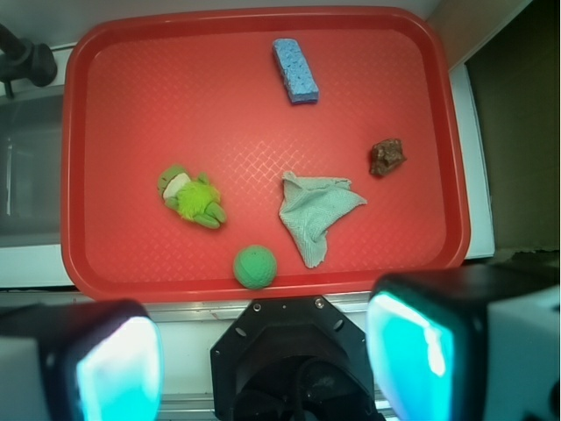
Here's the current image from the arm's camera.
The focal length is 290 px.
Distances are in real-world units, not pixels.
### Work out how far point (415, 43) is from point (237, 189).
26.0 cm

### Tell me the distance between point (40, 141) and point (351, 189).
33.3 cm

### What distance separates point (237, 189) from the camera?
29.2 cm

### I'd like the distance from the camera to point (351, 189).
29.6 cm

### From where this photo was taken, how far away is point (93, 113)?
29.4 cm

### What's the range from the camera to point (46, 40)?
29.7 cm

